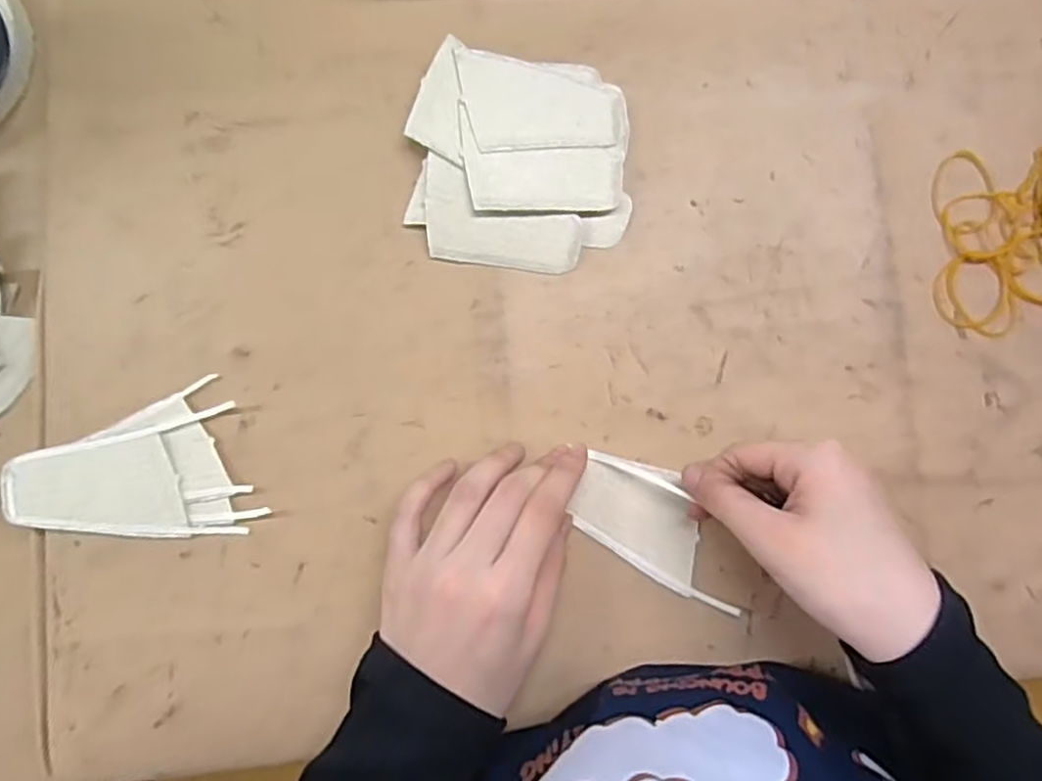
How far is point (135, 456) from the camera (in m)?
0.35
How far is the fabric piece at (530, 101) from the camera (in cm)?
37.3
